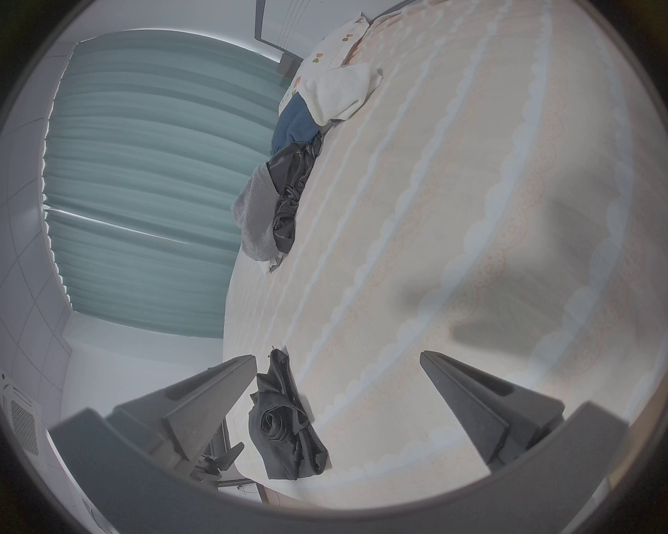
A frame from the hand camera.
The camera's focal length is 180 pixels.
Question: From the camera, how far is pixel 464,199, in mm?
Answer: 108 millimetres

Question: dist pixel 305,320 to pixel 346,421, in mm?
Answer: 146 millimetres

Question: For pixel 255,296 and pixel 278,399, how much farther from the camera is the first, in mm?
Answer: 300 millimetres

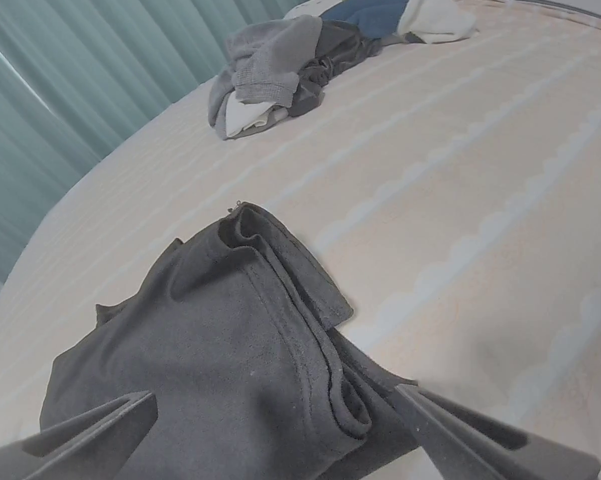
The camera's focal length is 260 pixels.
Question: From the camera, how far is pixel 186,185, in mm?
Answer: 349 millimetres

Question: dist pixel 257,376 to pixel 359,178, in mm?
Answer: 171 millimetres

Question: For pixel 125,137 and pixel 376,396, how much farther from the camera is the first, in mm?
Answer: 1205 millimetres

